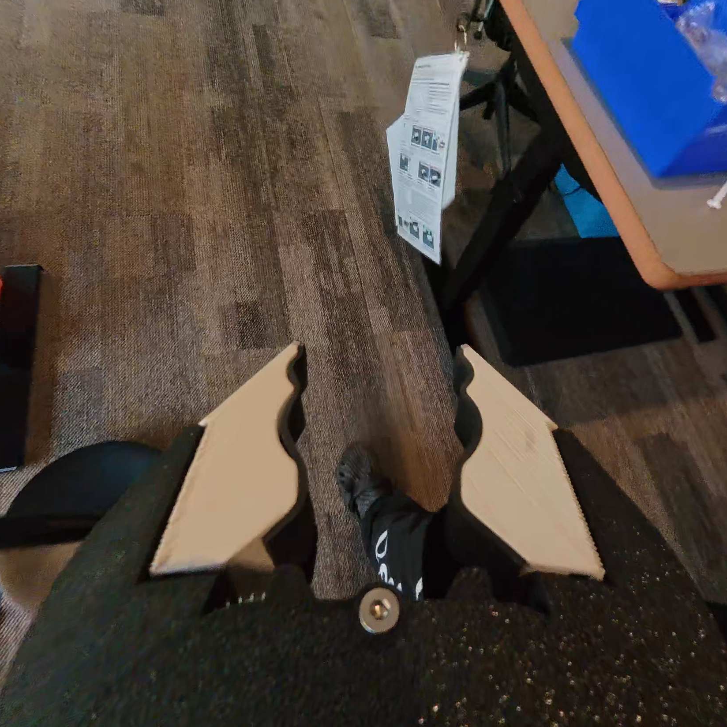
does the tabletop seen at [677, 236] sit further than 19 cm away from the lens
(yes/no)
Yes
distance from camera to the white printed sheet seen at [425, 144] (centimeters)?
94.5 cm
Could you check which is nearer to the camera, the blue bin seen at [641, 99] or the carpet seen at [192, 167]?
The blue bin
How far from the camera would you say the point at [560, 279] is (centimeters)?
129.9 cm
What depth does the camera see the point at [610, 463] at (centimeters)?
105.3 cm
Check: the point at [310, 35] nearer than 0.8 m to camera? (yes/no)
No
